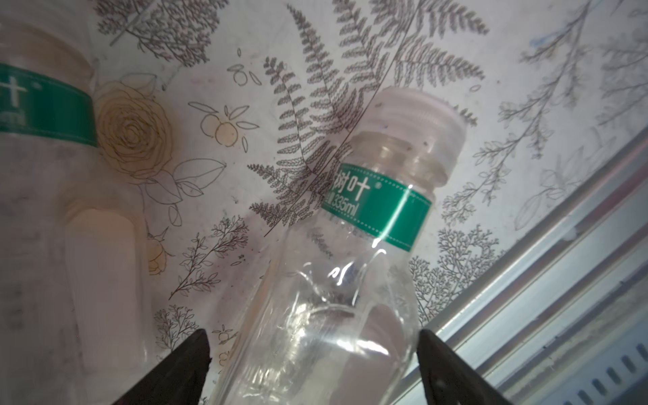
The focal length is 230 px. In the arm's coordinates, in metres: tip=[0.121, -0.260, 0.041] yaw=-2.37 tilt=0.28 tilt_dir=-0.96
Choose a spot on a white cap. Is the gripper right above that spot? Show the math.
White cap: at (61, 14)
Going straight down, the gripper lands at: (309, 296)
Error right in the image ≈ -0.104 m
Error up in the image ≈ 0.127 m
Image right, in the arm's axes = (cos(yaw), sin(yaw)) = (cos(-2.37), sin(-2.37)) = (-0.717, -0.697)
Image up, in the arm's axes = (-sin(yaw), cos(yaw)) = (0.697, -0.717)
Move = error right × image right + error up × image up = -0.104 × (-0.717, -0.697) + 0.127 × (0.697, -0.717) = (0.163, -0.019) m
Goal = tip + move = (0.121, -0.260) + (0.163, -0.019) = (0.284, -0.279) m
Distance to move = √(0.163² + (-0.019)²) = 0.164 m
Lined up (within 0.02 m)? 0.164 ≥ 0.02, so no
